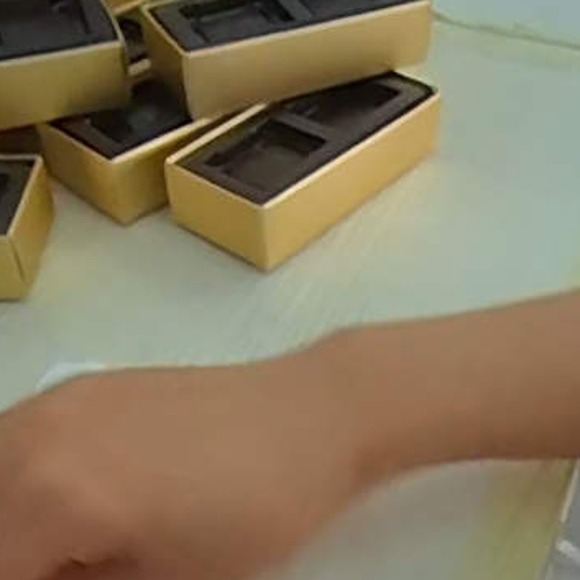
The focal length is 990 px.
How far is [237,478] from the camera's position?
0.759 ft

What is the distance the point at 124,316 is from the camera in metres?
0.38

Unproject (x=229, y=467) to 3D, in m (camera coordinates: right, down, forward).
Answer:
(-0.014, 0.042, 0.232)

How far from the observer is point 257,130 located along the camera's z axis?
1.378ft

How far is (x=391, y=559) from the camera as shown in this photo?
29.2 cm

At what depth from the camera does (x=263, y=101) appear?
0.43m

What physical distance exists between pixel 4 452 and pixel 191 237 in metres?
0.19

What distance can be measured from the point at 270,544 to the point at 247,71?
0.24 meters

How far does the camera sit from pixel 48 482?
227 mm

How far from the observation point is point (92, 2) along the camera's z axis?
16.82 inches

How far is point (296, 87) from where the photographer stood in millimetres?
431

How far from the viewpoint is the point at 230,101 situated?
42.4cm

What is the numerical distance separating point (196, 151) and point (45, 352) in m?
0.10

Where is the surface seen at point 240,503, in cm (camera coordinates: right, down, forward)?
(-1.1, 5.0, 23.1)

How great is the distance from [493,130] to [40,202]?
21.3 cm

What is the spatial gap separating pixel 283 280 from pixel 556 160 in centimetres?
15.4

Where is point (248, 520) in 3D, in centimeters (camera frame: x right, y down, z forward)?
(-0.9, 5.4, 23.2)

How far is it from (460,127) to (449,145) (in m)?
0.01
